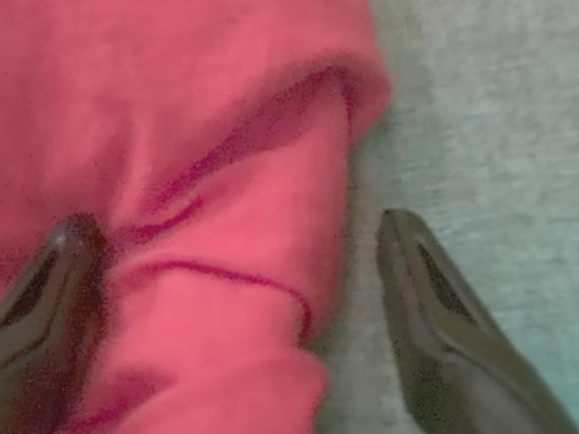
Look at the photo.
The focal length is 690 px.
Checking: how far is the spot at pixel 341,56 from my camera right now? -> 101 mm.
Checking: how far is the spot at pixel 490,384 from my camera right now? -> 77 mm.
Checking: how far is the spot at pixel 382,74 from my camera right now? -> 105 mm.
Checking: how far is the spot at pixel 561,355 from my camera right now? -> 93 mm.
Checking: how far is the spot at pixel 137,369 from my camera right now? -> 83 mm.
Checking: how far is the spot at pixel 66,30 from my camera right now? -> 100 mm.
